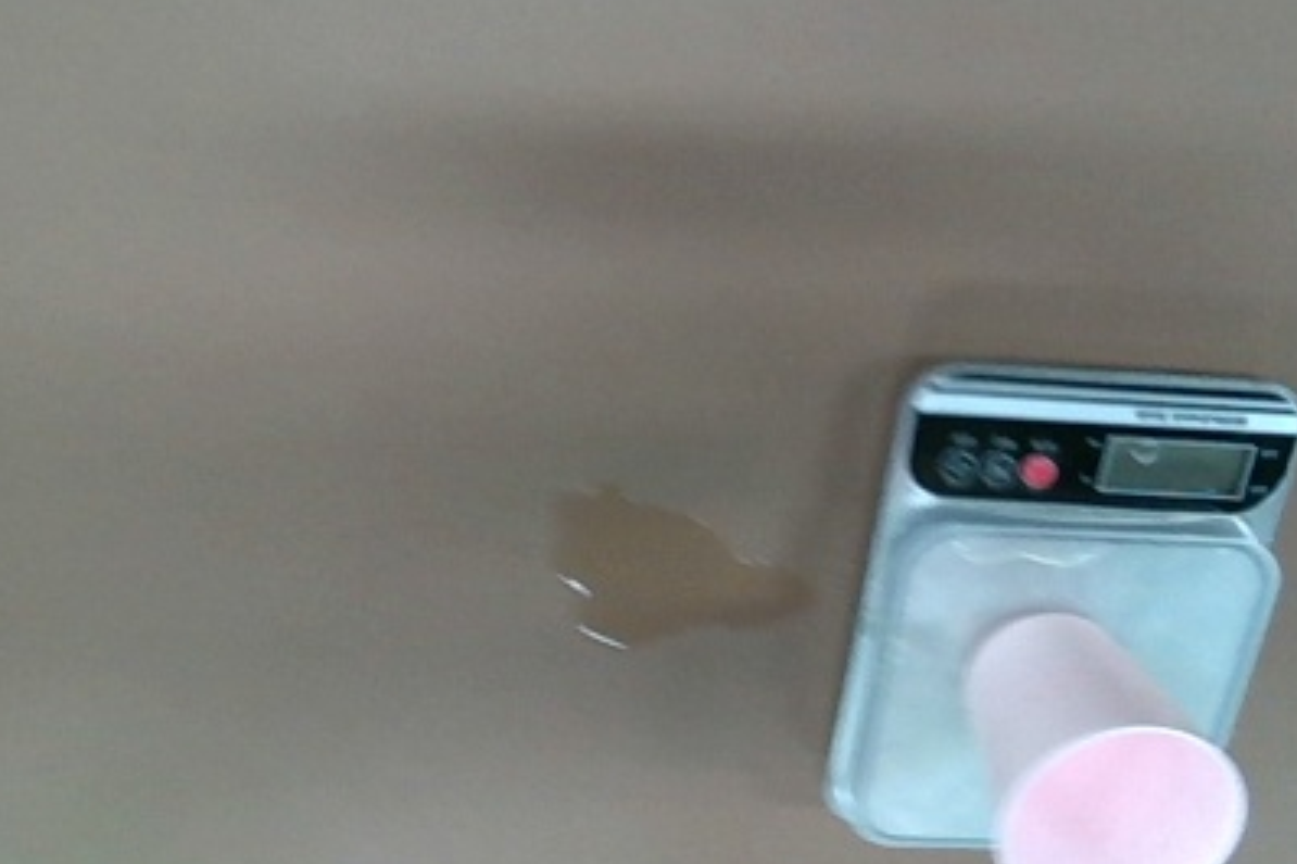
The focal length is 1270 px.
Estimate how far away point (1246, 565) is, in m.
0.46
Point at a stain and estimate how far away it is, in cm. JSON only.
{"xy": [650, 568], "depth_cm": 48.0}
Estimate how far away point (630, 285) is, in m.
0.43
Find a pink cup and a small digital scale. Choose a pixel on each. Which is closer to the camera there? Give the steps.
Pink cup: at (1119, 810), depth ≈ 40.4 cm
Small digital scale: at (1112, 500), depth ≈ 45.5 cm
Compare the depths: 40.4 < 45.5
Closer: pink cup
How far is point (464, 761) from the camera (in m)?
0.52
